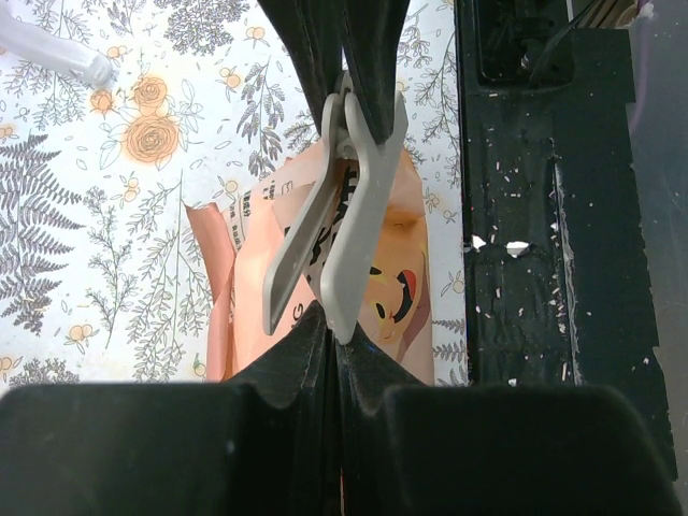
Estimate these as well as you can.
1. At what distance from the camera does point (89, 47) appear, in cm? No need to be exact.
Maybe 35cm.
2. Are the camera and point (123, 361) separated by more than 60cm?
No
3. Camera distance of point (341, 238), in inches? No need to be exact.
Depth: 4in.
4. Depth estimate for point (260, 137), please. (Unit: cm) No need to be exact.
Estimated at 32cm.
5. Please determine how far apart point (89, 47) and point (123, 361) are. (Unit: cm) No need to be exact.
approx 26cm
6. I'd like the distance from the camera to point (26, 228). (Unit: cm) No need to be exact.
Point (26, 228) sits about 31cm away.
